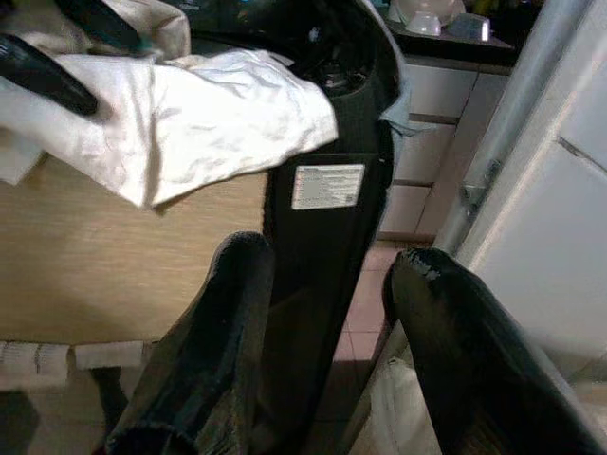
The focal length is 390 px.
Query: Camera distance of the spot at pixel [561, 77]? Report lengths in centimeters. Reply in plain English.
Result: The depth of the spot at pixel [561, 77] is 25 cm.
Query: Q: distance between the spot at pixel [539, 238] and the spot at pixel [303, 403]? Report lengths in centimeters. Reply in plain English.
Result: The real-world distance between the spot at pixel [539, 238] and the spot at pixel [303, 403] is approximately 48 cm.
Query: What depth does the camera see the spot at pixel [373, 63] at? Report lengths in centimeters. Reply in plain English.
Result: From where the picture was taken, the spot at pixel [373, 63] is about 33 cm away.
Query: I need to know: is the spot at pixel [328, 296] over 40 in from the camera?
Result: No.
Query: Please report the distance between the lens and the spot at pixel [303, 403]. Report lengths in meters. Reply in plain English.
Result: The spot at pixel [303, 403] appears at a camera distance of 0.63 m.
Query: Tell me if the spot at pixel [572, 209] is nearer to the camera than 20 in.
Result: Yes.
